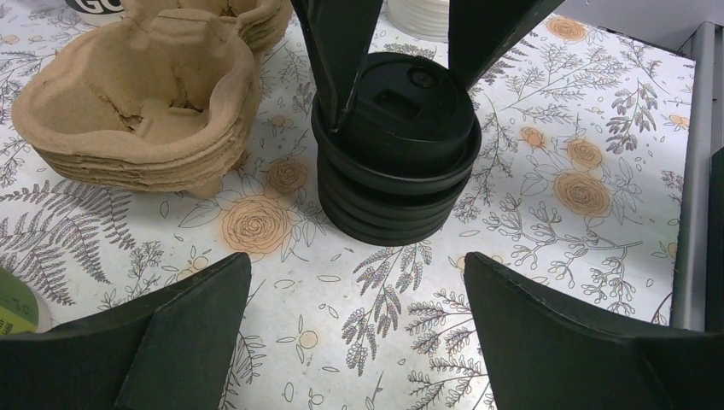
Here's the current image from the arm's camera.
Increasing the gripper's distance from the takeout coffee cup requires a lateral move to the right.
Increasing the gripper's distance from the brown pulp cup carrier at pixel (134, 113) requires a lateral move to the right.
